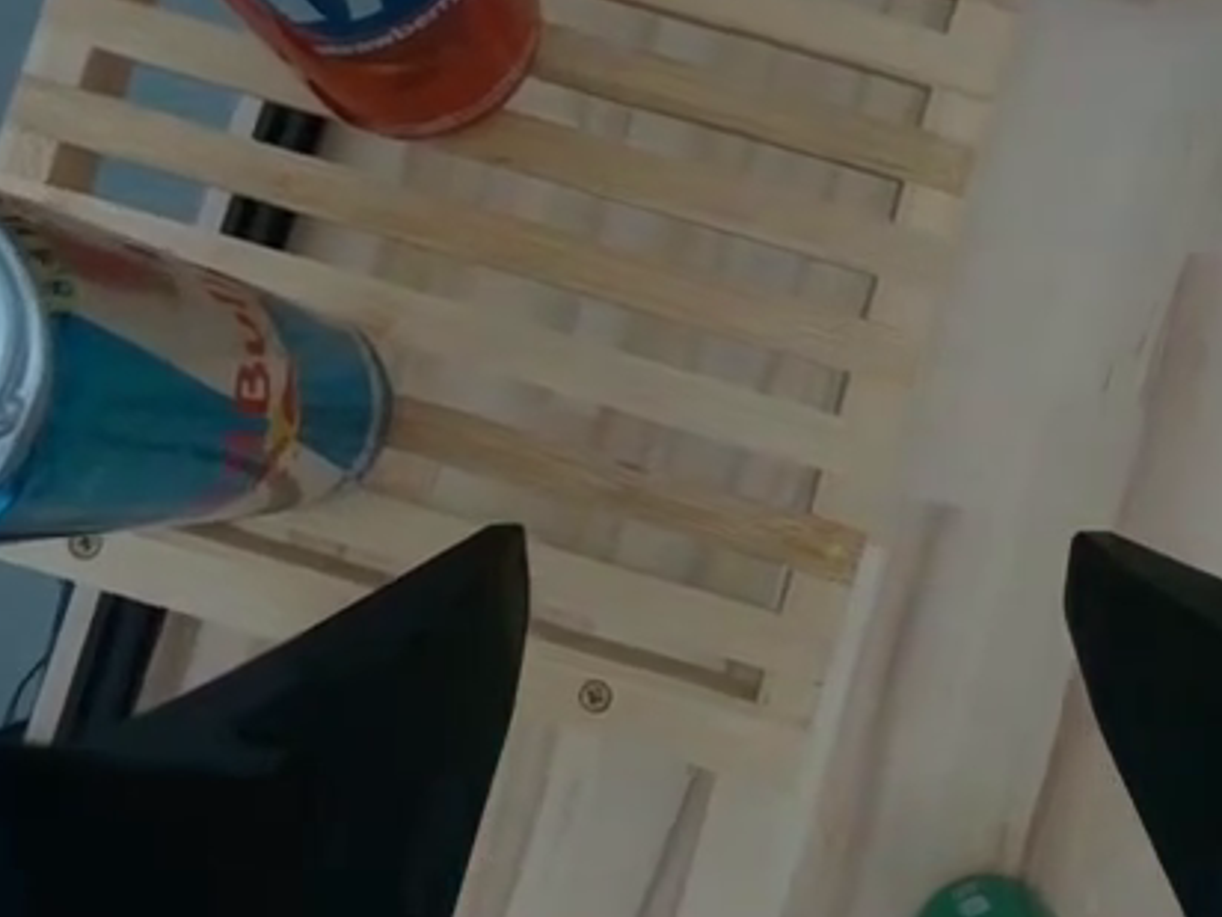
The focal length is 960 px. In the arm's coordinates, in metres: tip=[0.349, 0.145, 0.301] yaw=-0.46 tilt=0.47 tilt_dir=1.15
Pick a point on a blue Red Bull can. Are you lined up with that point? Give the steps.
Blue Red Bull can: at (48, 387)
Going straight down, the gripper lands at: (788, 556)
Offset right in the picture ~ -0.097 m
Offset up in the picture ~ 0.025 m
Picture right, in the arm's axes = (cos(yaw), sin(yaw)) = (cos(-0.46), sin(-0.46)) = (0.896, -0.444)
Picture up, in the arm's axes = (-sin(yaw), cos(yaw)) = (0.444, 0.896)
Move = offset right * picture right + offset up * picture up = -0.097 * (0.896, -0.444) + 0.025 * (0.444, 0.896) = (-0.076, 0.065) m
Goal = tip + move = (0.349, 0.145) + (-0.076, 0.065) = (0.273, 0.210) m
Distance to move = sqrt((-0.076)**2 + 0.065**2) = 0.100 m
Lined up (within 0.02 m)? 0.100 >= 0.02, so no
